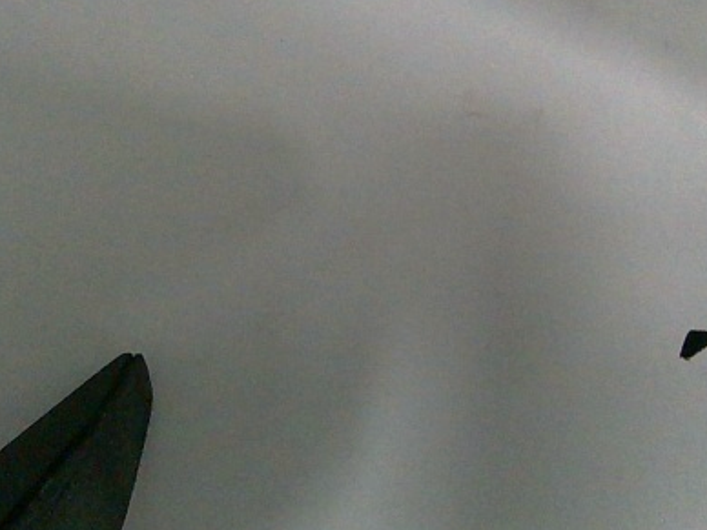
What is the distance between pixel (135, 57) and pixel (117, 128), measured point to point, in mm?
11 millimeters.
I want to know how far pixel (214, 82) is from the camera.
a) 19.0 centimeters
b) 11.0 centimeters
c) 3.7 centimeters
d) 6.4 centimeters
b
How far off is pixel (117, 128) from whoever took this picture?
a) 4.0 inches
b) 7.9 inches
a
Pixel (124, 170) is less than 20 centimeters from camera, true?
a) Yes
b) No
a
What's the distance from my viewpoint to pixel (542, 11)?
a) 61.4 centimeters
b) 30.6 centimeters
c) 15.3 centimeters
c
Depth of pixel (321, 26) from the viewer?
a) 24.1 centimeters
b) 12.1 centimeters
b
